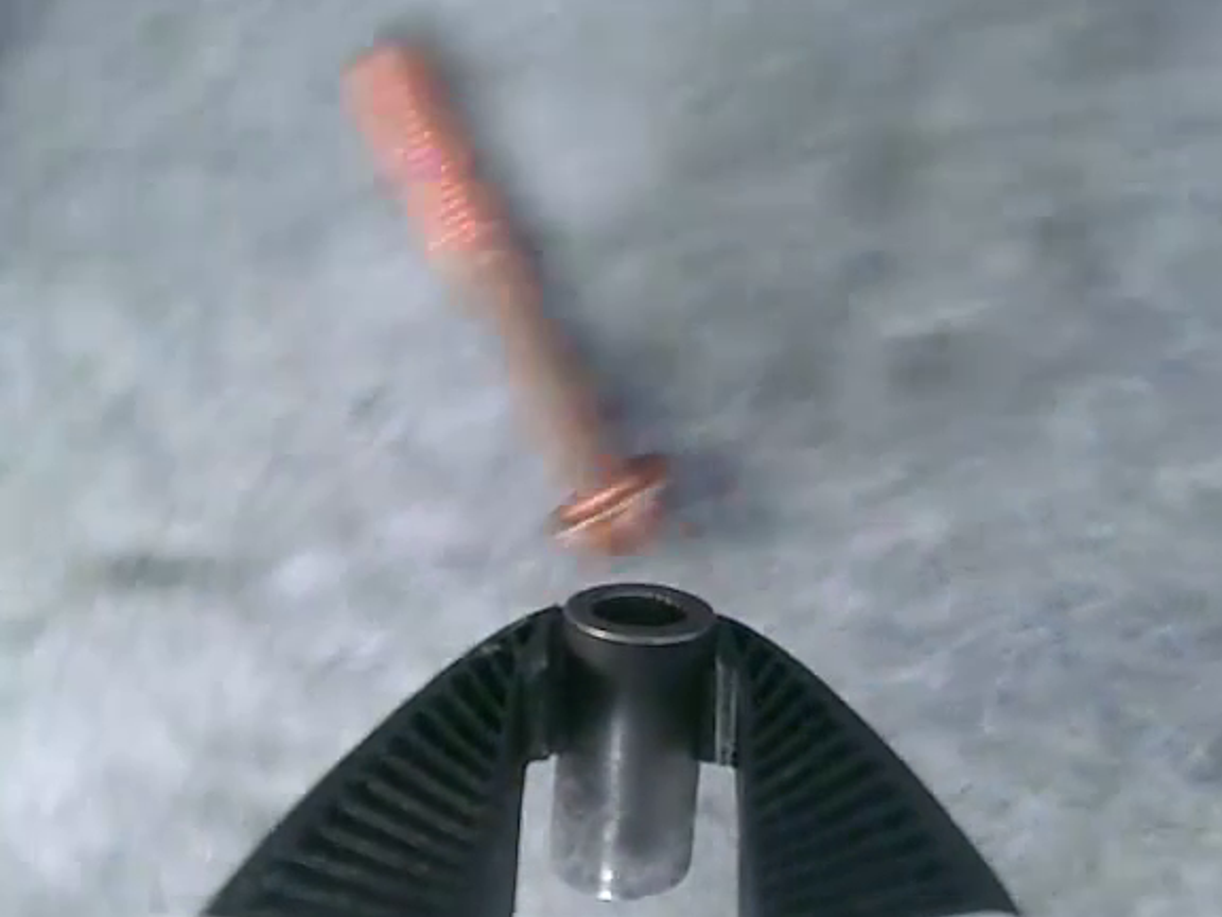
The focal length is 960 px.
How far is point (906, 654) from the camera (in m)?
0.159
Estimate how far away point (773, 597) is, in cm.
15.6
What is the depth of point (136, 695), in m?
0.176
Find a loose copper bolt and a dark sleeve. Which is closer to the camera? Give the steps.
Loose copper bolt: pixel (499, 274), depth ≈ 13.4 cm
Dark sleeve: pixel (626, 797), depth ≈ 11.3 cm
Compare the depths: 11.3 < 13.4
Closer: dark sleeve
